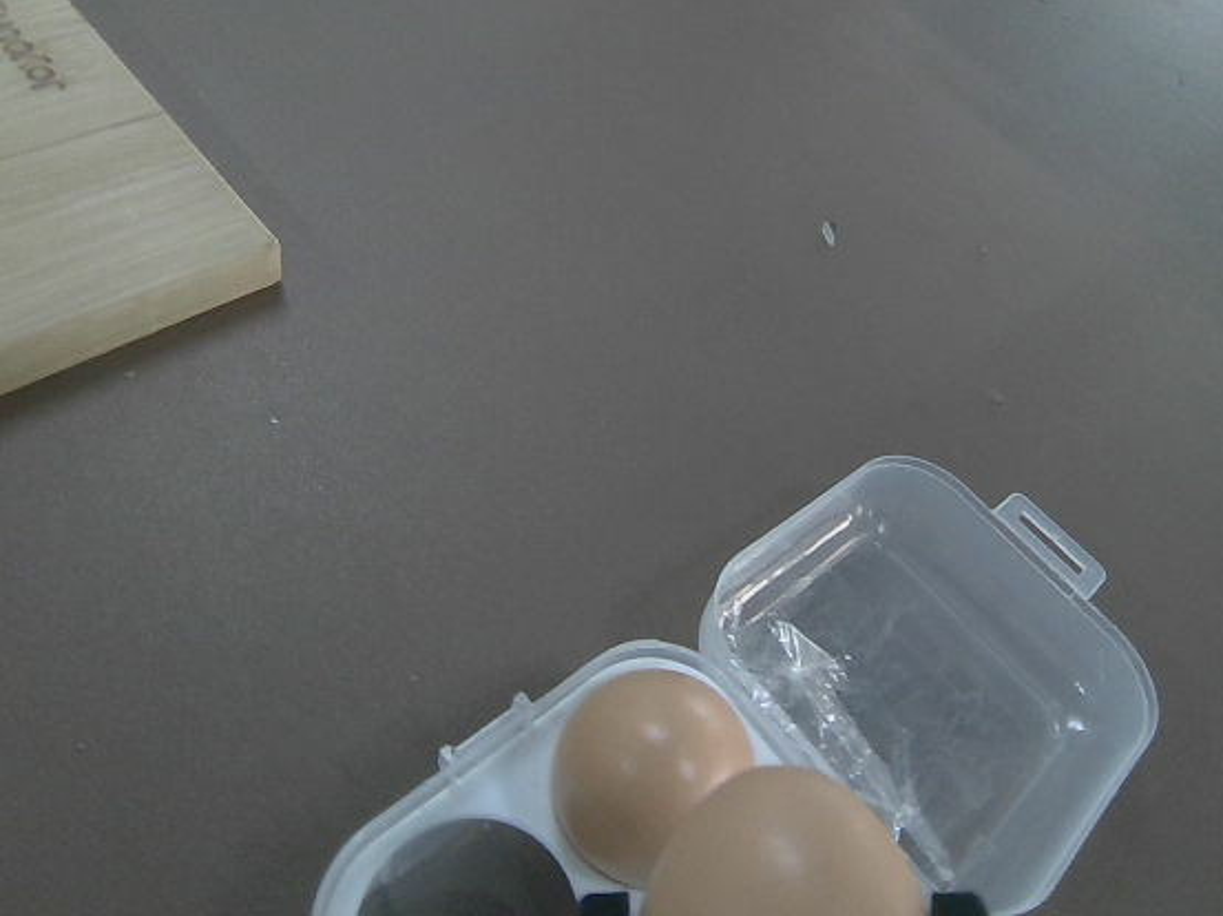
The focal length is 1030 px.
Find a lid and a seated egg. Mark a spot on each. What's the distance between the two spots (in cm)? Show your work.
Lid: pixel (941, 684), depth ≈ 28.9 cm
Seated egg: pixel (646, 757), depth ≈ 19.6 cm
Offset in the image plane ≈ 7.8 cm
Depth offset = 28.9 - 19.6 = 9.3 cm
Straight-line distance = √(offset in the image plane² + depth offset²) = √(7.8² + 9.3²) = 12.1 cm
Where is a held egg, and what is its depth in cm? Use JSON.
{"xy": [775, 857], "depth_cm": 14.9}
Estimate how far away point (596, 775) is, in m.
0.20
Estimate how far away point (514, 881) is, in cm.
20.4
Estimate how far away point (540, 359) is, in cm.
32.4
